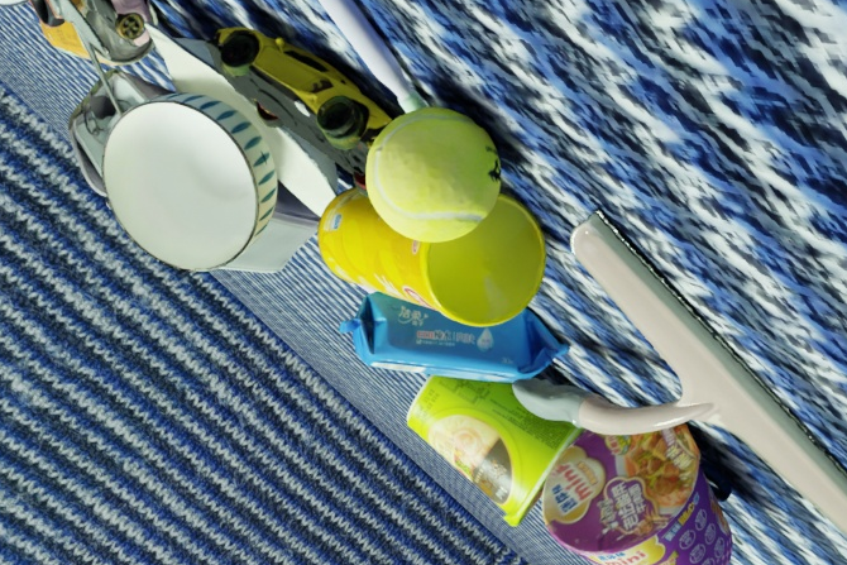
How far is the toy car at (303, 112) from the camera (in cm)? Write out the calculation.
Edge pixels: (219, 30), (369, 146)
Actual size across the line of sight ≈ 10.9 cm
Size in pixels = √((369 − 219)² + (146 − 30)²) = 190 px
Focal length ≈ 1160 px
Depth = focal length × actual size / size in pixels = 1160 × 10.9 / 190 = 66.5 cm
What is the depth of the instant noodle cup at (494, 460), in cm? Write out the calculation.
Edge pixels: (416, 395), (546, 478)
Actual size across the line of sight ≈ 12.4 cm
Size in pixels = √((546 − 416)² + (478 − 395)²) = 154 px
Depth = focal length × actual size / size in pixels = 1160 × 12.4 / 154 = 93.4 cm
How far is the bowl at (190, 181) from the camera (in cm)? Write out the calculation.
Edge pixels: (190, 94), (190, 270)
Actual size across the line of sight ≈ 11.7 cm
Size in pixels = 270 − 94 = 176 px
Depth = focal length × actual size / size in pixels = 1160 × 11.7 / 176 = 77.1 cm
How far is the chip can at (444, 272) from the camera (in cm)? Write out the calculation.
Edge pixels: (319, 251), (545, 262)
Actual size across the line of sight ≈ 13.7 cm
Size in pixels = √((545 − 319)² + (262 − 251)²) = 226 px
Depth = focal length × actual size / size in pixels = 1160 × 13.7 / 226 = 70.3 cm
